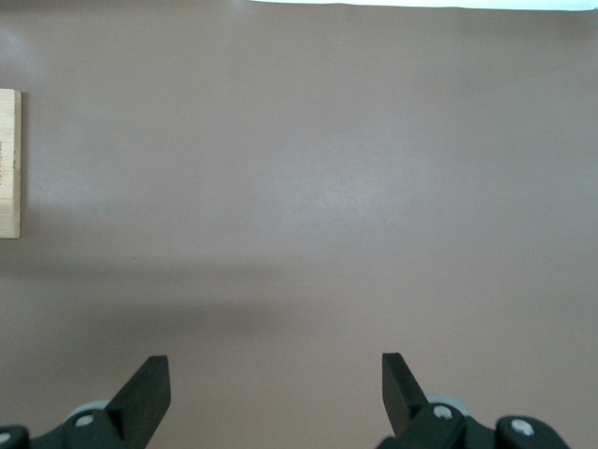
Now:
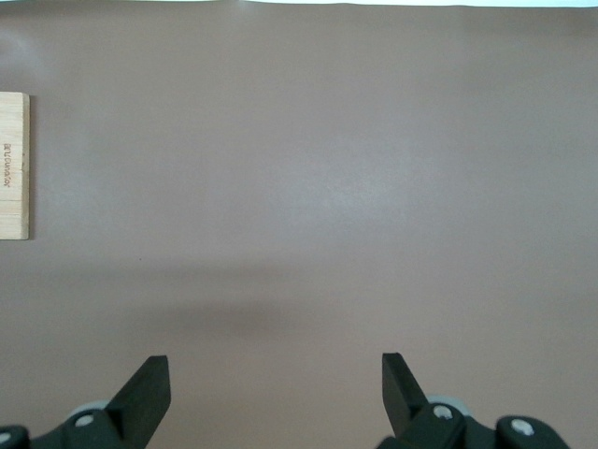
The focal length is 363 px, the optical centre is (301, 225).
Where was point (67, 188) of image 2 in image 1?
[60, 186]
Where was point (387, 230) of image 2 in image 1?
[381, 230]
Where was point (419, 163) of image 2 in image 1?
[413, 163]
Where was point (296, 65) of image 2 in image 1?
[291, 64]
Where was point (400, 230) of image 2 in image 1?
[394, 230]
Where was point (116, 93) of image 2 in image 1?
[110, 90]
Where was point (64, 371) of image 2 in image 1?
[55, 371]
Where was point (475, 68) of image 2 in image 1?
[469, 69]
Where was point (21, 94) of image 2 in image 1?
[12, 91]
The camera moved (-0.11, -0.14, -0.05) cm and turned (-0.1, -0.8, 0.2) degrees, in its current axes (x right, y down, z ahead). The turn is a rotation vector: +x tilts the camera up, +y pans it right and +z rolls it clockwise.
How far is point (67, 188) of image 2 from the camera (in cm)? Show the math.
In image 1: (60, 186)
Lens distortion: small
With the camera's turn undone = (60, 186) rotated by (0.1, 0.8, -0.2) degrees = (67, 187)
Shift in y = 187 - 188 = -1 px, too small to triangulate
Depth ≈ 59.2 cm
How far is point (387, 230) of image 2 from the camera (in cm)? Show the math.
In image 1: (381, 230)
Lens distortion: small
With the camera's turn undone = (381, 230) rotated by (0.1, 0.8, -0.2) degrees = (386, 229)
Shift in x = 386 - 387 = -1 px, too small to triangulate
Depth ≈ 60.1 cm
